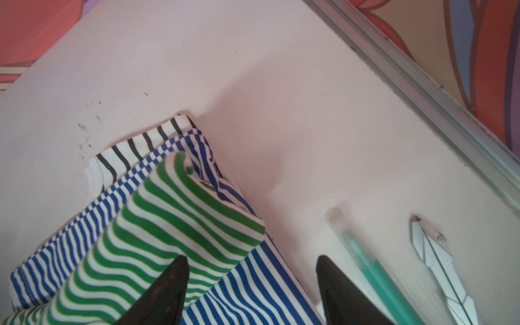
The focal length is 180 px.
Q: How far do the arm's fingertips sit from the teal pen at pixel (374, 270)?
(a) 4.1 inches (b) 10.8 inches (c) 2.6 inches (d) 6.7 inches
A: (a)
